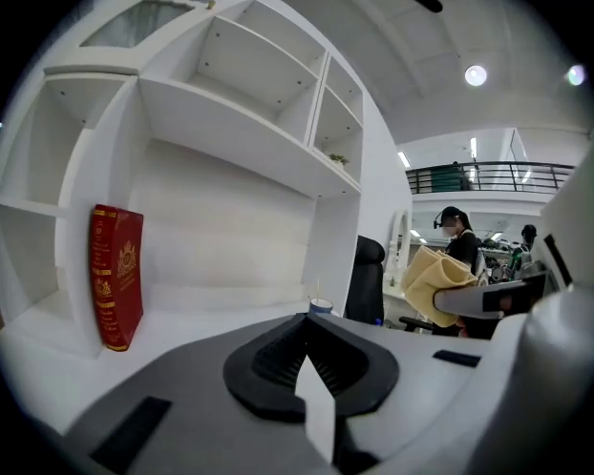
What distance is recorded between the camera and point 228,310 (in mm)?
462

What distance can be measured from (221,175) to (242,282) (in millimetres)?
399

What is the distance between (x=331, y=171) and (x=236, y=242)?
1.320 ft

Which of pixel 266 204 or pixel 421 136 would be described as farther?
pixel 421 136

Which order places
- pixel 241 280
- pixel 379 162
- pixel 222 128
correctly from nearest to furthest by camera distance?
pixel 222 128 → pixel 241 280 → pixel 379 162

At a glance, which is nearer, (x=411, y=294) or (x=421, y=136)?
(x=411, y=294)

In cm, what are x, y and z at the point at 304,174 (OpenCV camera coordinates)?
(2.3, -21.4, 46.1)

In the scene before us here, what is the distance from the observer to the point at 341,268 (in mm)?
533

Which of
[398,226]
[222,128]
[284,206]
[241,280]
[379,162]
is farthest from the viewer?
[398,226]

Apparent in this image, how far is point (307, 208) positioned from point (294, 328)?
630 millimetres

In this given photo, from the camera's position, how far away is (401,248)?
153.0 centimetres

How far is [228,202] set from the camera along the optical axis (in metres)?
0.472

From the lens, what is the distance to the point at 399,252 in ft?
4.819

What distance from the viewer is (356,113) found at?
543 mm

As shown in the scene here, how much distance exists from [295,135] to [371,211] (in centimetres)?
86.1

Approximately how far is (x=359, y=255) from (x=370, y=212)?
0.376m

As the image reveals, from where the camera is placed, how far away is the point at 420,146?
2.839 meters

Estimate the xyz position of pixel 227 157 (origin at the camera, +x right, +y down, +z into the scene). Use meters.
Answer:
(-0.226, -0.259, 0.410)

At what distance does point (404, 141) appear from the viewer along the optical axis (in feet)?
9.634

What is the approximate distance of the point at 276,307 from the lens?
1.842 feet

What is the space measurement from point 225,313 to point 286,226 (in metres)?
0.415

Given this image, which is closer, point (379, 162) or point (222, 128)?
point (222, 128)

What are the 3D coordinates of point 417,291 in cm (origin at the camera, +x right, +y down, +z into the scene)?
(15.5, 6.9, 14.4)
